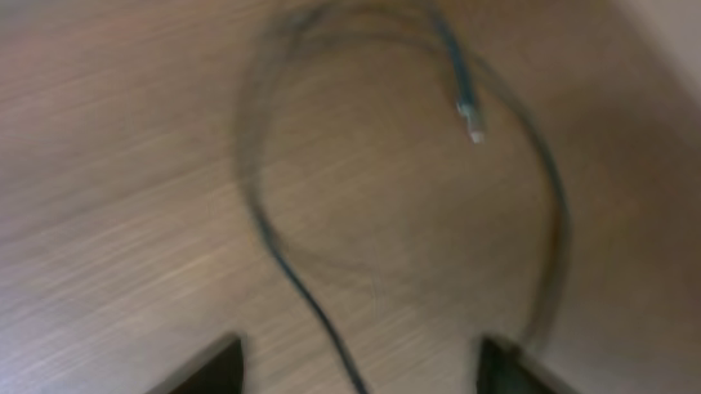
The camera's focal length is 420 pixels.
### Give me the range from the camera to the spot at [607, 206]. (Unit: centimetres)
25.7 cm

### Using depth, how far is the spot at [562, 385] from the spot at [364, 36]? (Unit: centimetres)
24.0 cm

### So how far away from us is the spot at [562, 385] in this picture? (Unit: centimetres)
22.2 cm

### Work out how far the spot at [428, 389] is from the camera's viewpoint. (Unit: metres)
0.214 m

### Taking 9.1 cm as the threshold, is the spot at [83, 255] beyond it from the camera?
yep

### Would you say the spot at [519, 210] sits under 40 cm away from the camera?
yep

